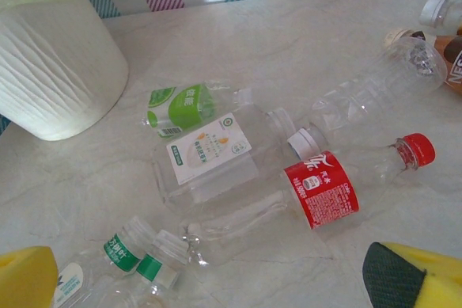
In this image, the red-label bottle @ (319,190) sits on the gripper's right.
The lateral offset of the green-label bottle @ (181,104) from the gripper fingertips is 3.3 cm to the left.
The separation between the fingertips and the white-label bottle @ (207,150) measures 25.4 cm.
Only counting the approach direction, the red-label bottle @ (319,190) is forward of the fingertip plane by 15.5 cm.
